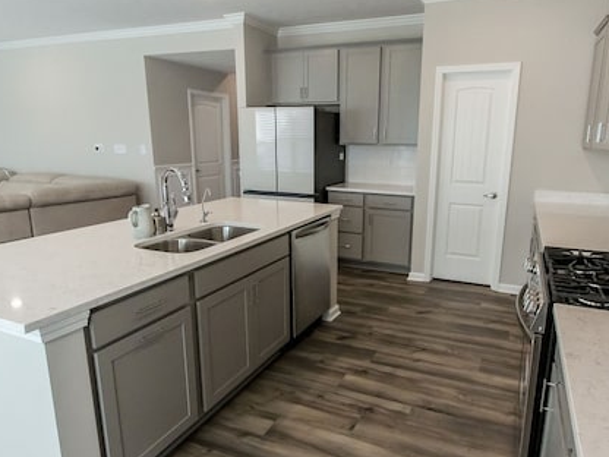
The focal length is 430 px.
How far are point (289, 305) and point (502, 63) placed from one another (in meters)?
2.75

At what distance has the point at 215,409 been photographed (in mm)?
2308

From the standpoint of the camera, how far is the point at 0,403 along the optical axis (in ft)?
5.18

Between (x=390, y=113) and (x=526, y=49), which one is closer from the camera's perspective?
(x=526, y=49)

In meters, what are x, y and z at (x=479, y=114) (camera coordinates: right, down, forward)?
(1.62, -1.04, 3.85)

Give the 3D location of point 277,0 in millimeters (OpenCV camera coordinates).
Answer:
(-241, -2135, 4059)

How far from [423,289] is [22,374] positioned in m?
3.36

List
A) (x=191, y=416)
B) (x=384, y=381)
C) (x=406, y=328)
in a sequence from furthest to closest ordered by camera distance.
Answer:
(x=406, y=328) > (x=384, y=381) > (x=191, y=416)

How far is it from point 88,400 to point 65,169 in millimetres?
5931

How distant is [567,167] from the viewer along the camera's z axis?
3.50 metres

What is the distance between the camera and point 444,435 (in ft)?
6.89

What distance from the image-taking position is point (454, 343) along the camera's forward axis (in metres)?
3.03

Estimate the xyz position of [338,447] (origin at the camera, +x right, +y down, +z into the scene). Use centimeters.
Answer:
(17, 106, 205)

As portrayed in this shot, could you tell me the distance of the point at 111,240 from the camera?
230 centimetres

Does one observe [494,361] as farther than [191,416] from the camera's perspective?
Yes

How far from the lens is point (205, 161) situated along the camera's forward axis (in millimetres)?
6714

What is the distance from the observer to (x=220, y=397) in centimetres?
224

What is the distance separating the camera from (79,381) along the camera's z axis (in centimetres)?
152

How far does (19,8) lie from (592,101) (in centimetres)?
541

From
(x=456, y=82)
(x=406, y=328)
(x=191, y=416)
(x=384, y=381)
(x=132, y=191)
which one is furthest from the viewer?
(x=132, y=191)

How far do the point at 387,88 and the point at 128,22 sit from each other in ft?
10.3

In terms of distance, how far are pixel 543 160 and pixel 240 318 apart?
2925 mm

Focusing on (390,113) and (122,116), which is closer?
(390,113)
